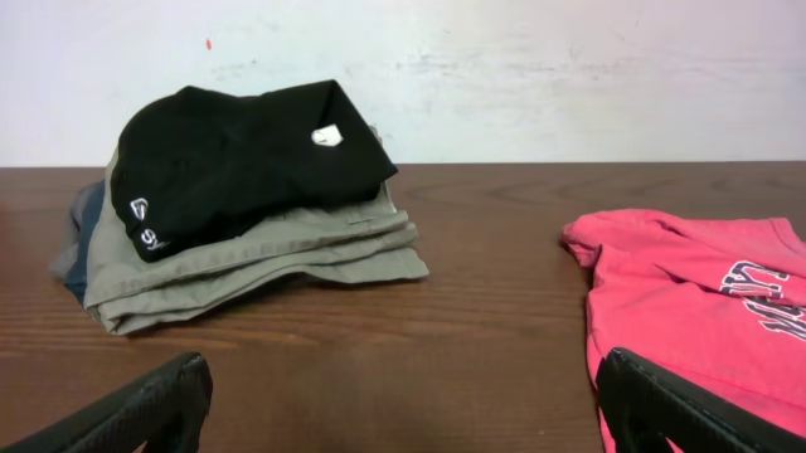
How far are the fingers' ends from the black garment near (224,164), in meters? approximately 0.293 m
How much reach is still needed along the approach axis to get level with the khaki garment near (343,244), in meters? approximately 0.244 m
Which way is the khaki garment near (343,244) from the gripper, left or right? left
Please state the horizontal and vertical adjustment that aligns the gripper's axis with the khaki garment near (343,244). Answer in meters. 0.055 m to the left, 0.099 m down
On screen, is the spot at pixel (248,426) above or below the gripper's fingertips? below
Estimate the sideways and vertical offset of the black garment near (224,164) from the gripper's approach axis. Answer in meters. 0.148 m to the left, 0.028 m down
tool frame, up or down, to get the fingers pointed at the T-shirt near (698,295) down
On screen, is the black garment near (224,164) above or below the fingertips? above
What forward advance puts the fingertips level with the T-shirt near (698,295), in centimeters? approximately 23.5 cm
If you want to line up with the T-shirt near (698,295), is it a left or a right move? right
